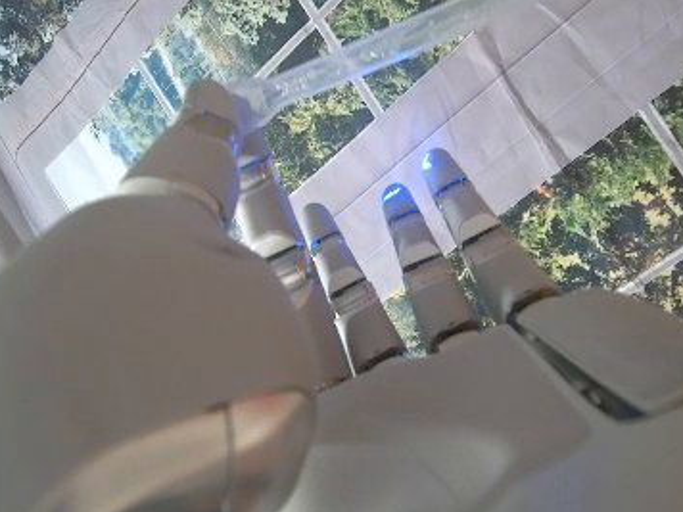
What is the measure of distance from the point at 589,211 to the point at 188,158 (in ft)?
1.331

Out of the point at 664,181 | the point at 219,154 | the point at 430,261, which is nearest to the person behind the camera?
the point at 219,154

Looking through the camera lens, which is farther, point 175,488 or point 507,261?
point 507,261

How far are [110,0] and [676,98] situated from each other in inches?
24.19

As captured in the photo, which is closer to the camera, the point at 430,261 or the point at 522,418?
the point at 522,418

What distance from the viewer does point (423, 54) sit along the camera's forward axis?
0.423 meters

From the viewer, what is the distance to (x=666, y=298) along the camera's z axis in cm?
38.7

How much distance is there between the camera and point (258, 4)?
18.62 inches

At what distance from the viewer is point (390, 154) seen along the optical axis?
0.447 m

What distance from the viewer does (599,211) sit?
39.3cm

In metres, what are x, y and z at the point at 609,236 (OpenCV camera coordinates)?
(0.259, -0.017, 0.393)

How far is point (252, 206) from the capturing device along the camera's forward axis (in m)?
0.140

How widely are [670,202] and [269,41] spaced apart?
428 mm

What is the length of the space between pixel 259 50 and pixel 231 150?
420 mm

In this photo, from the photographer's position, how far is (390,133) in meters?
0.444

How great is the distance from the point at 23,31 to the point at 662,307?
79.9cm

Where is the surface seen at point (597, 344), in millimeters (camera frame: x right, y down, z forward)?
(41, 13, 65)

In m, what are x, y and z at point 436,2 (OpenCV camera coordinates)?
(0.094, -0.227, 0.415)

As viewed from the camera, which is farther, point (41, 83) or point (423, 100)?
point (41, 83)

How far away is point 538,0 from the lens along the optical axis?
0.387 meters

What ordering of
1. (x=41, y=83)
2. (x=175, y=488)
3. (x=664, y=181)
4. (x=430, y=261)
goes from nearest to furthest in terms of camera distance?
1. (x=175, y=488)
2. (x=430, y=261)
3. (x=664, y=181)
4. (x=41, y=83)

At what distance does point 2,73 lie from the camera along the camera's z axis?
1.971 ft

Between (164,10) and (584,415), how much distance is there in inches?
22.89
